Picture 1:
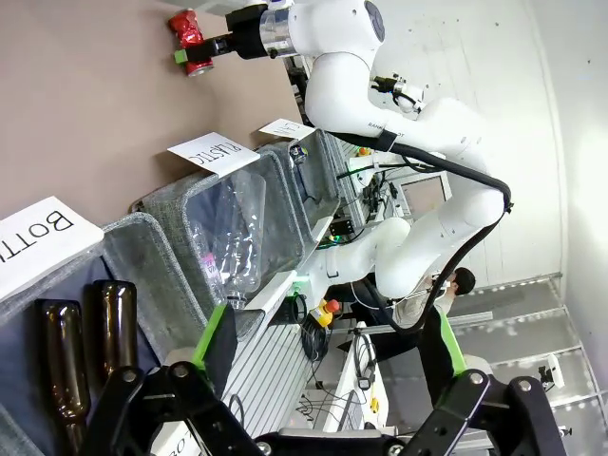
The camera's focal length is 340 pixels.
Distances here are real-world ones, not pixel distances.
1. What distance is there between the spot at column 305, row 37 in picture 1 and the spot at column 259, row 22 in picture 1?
78 mm
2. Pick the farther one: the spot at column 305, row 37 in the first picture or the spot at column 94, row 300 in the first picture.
the spot at column 305, row 37 in the first picture
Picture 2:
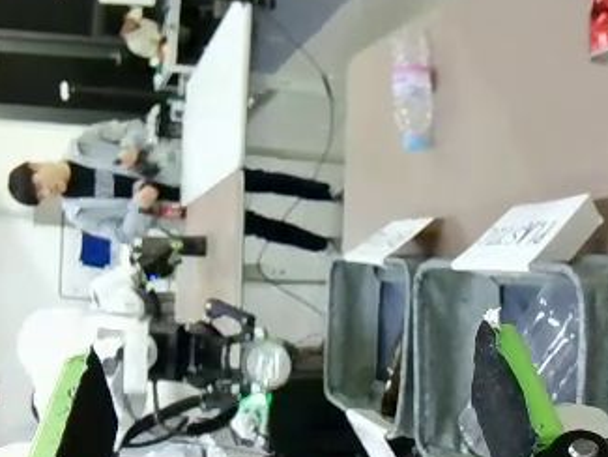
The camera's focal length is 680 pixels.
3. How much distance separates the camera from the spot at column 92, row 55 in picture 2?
5033 mm
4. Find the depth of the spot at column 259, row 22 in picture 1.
432 mm
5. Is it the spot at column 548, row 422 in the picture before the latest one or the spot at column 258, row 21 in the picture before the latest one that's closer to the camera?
the spot at column 548, row 422 in the picture before the latest one
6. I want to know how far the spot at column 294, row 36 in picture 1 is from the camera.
419 mm
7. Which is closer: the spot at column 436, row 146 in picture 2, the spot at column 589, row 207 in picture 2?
the spot at column 589, row 207 in picture 2
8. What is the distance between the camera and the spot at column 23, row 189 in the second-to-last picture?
274 mm
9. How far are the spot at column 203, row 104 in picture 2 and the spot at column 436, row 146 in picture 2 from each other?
1619 mm
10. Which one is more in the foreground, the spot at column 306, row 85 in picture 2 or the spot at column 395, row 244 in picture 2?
the spot at column 395, row 244 in picture 2
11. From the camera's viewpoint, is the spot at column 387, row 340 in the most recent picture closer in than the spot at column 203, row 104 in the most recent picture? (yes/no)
yes
